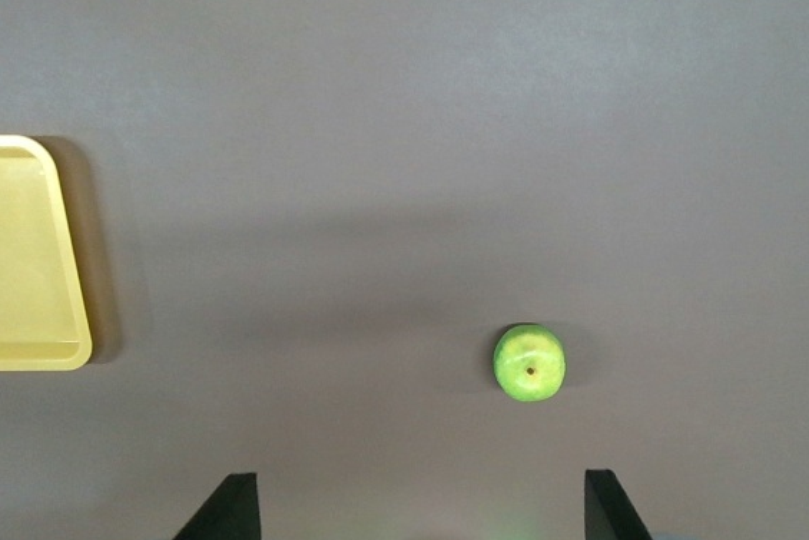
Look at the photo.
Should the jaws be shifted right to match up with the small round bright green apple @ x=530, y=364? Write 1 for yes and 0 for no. 1
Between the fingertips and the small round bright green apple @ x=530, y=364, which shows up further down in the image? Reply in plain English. In the image, the fingertips appear further down.
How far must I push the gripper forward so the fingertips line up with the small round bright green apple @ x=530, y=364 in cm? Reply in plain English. The forward distance from the fingertips along the gripper's axis to the small round bright green apple @ x=530, y=364 is 40.4 cm.
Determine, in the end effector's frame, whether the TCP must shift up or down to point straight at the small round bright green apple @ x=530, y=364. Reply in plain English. To aim directly at the small round bright green apple @ x=530, y=364, the end effector must shift, in its own frame, down.
